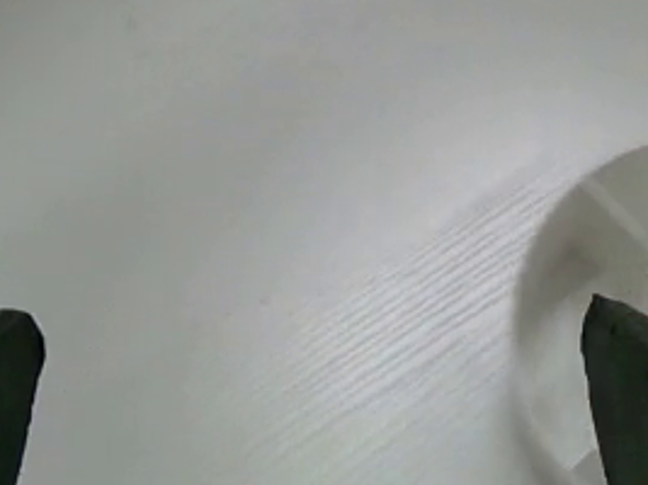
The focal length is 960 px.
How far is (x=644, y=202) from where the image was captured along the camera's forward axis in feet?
1.12

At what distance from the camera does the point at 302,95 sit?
0.48m

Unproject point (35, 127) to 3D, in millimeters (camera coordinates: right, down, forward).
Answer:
(-151, -61, 502)

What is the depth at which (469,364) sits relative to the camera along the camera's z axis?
1.386 ft

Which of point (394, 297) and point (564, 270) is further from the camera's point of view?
point (394, 297)

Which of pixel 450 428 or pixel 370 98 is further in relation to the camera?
pixel 370 98

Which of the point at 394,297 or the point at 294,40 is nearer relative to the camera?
the point at 394,297

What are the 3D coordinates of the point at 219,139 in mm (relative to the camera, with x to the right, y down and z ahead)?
(-52, -52, 482)

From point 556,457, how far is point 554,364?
40 millimetres

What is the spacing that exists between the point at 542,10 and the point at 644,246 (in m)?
0.18

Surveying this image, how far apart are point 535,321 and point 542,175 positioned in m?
0.10

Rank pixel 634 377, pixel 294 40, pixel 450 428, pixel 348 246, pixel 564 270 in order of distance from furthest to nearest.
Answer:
pixel 294 40 > pixel 348 246 > pixel 450 428 > pixel 564 270 > pixel 634 377

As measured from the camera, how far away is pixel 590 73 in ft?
1.51

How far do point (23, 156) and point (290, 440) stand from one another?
0.21m

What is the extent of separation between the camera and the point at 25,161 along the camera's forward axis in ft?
1.63

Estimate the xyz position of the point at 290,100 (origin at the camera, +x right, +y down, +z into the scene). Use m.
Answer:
(-0.017, -0.072, 0.483)

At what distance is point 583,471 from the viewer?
0.40m

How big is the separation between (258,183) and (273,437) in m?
0.12

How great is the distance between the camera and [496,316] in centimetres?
42.8

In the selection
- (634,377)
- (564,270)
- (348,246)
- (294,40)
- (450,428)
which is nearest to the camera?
(634,377)

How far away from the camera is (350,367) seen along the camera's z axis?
43.1 cm

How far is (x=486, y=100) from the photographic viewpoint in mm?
464

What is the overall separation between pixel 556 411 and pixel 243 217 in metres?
0.17
